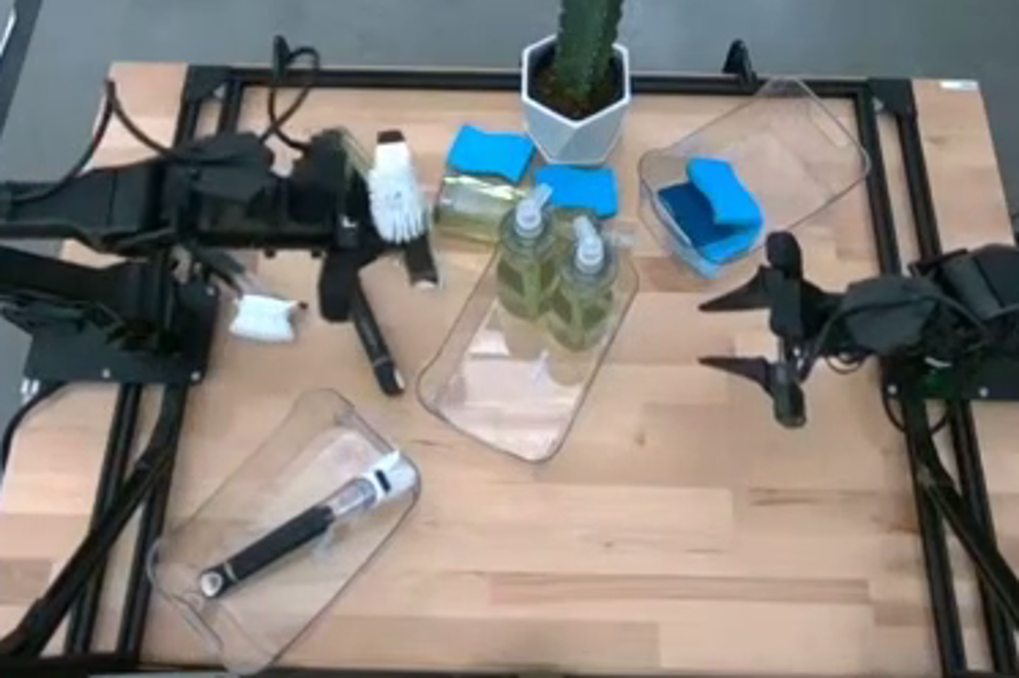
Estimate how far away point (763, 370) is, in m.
0.815
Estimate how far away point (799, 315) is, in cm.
76.1
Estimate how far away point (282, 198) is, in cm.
76.1
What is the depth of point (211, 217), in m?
0.706
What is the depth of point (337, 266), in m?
0.735
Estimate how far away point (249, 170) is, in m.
0.682
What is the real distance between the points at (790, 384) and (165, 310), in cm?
64.6
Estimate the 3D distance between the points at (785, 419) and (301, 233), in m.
0.463
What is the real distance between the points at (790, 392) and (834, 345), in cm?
6.0
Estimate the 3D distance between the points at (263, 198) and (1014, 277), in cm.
65.4
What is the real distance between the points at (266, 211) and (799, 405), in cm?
50.5
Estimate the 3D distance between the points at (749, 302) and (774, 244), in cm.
6.5
